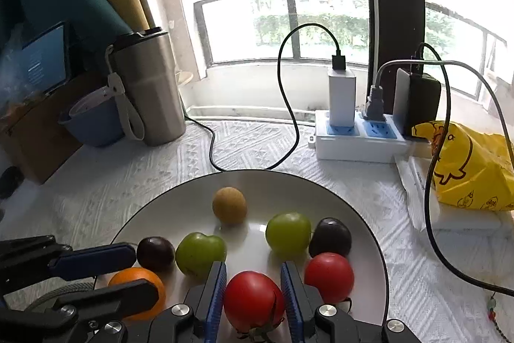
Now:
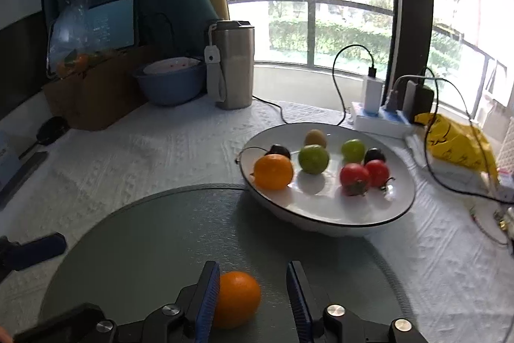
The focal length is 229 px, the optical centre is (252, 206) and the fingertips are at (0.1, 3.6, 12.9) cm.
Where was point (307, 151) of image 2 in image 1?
[188, 244]
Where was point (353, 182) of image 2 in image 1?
[248, 326]
